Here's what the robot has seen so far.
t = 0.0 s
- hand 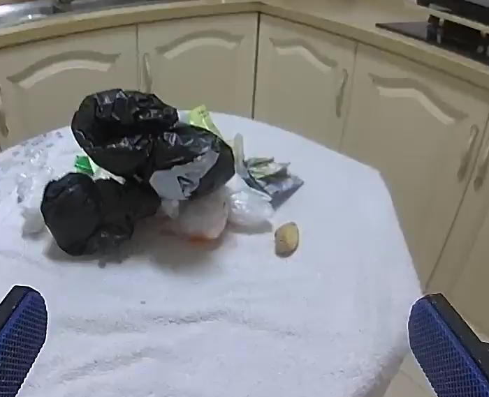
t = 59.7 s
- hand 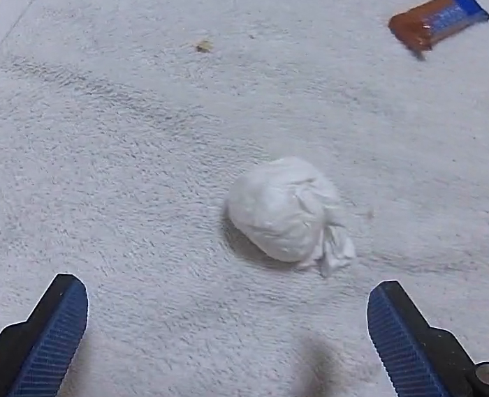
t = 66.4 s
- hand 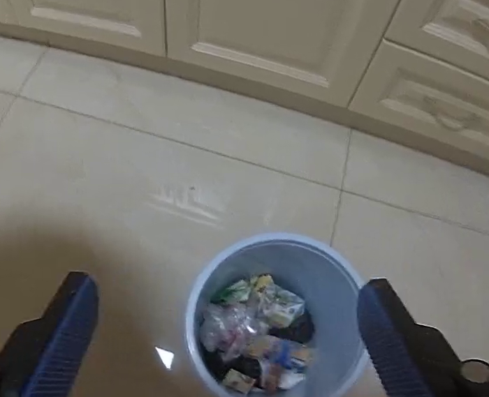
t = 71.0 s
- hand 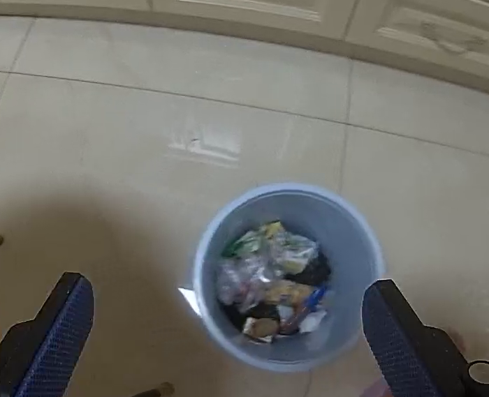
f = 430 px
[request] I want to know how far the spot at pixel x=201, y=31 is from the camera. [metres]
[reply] It's about 0.92 metres away.
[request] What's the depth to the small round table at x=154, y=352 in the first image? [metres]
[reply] Close to 0.32 metres.
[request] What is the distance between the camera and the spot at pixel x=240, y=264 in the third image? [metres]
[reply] Estimated at 0.64 metres.
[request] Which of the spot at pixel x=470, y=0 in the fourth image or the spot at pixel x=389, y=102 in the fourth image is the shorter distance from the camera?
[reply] Looks like the spot at pixel x=470, y=0 in the fourth image.
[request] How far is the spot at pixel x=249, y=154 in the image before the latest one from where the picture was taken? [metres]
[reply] It's 0.92 metres away.
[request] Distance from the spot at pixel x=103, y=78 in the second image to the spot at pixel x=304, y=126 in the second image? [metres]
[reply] 0.10 metres
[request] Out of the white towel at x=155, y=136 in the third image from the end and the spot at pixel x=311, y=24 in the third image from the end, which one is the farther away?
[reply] The spot at pixel x=311, y=24 in the third image from the end is farther.
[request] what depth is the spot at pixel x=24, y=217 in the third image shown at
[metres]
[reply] Close to 0.80 metres.
